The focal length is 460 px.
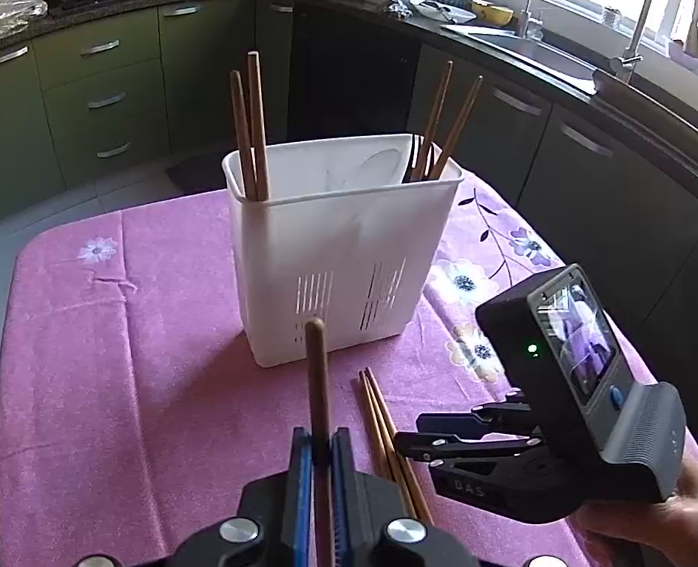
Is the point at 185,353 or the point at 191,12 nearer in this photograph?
the point at 185,353

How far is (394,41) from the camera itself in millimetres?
1131

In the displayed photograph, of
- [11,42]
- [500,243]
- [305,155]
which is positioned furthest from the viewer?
[11,42]

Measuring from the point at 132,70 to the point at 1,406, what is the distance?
155.7 cm

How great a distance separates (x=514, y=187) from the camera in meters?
1.026

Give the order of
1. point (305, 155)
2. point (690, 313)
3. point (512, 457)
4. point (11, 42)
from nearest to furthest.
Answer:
point (512, 457) < point (305, 155) < point (690, 313) < point (11, 42)

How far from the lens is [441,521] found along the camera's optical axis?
27.2 centimetres

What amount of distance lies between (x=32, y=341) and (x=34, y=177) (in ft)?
4.980

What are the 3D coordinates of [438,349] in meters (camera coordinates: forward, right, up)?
(0.381, 0.077, -0.055)

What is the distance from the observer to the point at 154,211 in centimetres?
47.5

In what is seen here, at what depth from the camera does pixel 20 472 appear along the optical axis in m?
0.245

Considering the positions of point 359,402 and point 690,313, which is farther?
point 690,313

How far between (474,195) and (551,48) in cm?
98.7

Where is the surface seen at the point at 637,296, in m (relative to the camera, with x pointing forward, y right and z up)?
(0.842, 0.626, -0.011)

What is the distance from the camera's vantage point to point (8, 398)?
0.285m

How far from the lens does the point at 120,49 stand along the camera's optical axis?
52.89 inches

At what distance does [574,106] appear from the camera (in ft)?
2.662

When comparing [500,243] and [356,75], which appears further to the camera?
[356,75]

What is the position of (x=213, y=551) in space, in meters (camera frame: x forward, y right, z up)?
(0.068, -0.024, -0.048)

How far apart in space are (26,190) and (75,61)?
1.791ft

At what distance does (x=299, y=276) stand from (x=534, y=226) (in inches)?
34.89

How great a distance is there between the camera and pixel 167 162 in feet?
6.011

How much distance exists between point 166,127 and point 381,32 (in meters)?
1.001
